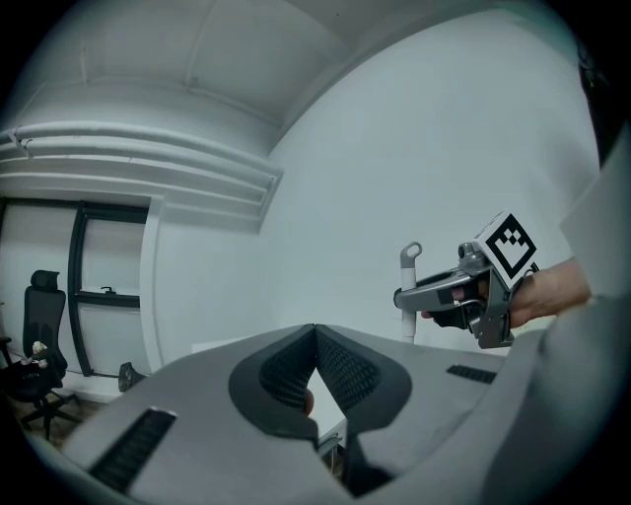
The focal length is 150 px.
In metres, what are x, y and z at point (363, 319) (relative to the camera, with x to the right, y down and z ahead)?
(0.192, 0.271, 0.560)

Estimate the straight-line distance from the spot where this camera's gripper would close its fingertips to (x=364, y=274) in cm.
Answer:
50.4

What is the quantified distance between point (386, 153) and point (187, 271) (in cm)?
160.5

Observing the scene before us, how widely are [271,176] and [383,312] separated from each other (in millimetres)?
1374

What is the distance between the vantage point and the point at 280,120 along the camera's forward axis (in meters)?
1.701

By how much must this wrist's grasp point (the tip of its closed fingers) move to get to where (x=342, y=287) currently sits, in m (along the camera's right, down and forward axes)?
(0.112, 0.105, 0.543)

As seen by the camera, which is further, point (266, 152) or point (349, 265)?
point (266, 152)

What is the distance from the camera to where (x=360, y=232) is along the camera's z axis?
0.607 metres

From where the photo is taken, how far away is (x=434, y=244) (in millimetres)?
394

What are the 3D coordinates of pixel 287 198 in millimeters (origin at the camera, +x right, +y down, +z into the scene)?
(-220, -416, 1107)

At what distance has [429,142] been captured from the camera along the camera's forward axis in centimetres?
39.1

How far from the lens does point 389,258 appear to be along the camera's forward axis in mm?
503

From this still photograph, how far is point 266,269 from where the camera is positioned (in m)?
1.271

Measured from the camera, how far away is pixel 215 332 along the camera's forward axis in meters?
1.122

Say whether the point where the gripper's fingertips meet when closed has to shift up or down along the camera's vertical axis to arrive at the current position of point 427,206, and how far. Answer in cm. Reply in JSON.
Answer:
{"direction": "up", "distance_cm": 20.4}

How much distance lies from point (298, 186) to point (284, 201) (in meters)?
0.192

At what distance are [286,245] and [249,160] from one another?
719 mm

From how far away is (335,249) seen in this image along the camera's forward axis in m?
0.704

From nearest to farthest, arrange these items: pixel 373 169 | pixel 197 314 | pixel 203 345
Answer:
pixel 373 169, pixel 203 345, pixel 197 314

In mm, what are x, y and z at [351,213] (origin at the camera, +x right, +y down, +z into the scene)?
(160, -174, 648)

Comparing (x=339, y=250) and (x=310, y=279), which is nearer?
(x=339, y=250)

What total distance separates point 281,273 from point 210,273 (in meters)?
0.707

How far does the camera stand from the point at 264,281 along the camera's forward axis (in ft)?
4.222

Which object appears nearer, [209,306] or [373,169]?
[373,169]

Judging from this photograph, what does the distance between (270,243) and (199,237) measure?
26.37 inches

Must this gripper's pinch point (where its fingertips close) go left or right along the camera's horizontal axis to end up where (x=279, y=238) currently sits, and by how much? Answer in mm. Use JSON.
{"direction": "left", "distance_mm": 291}

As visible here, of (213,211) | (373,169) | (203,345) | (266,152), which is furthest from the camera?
(266,152)
